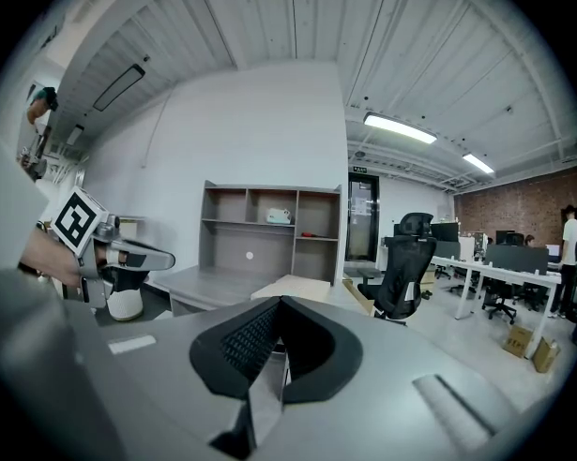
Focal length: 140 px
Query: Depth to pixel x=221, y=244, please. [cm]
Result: From the viewpoint of this photo, pixel x=221, y=244 is 94.5 cm away.
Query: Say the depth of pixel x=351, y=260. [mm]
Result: Looking through the camera, pixel x=351, y=260 is about 3375 mm away.
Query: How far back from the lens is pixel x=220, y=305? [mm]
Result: The z-distance from the camera to pixel x=220, y=305 is 498 mm.
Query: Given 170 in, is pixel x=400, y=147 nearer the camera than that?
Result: yes
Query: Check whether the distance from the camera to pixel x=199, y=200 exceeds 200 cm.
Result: no
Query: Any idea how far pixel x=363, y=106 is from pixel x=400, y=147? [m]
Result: The vector from pixel x=363, y=106 to pixel x=400, y=147 has a length of 1.295 m.
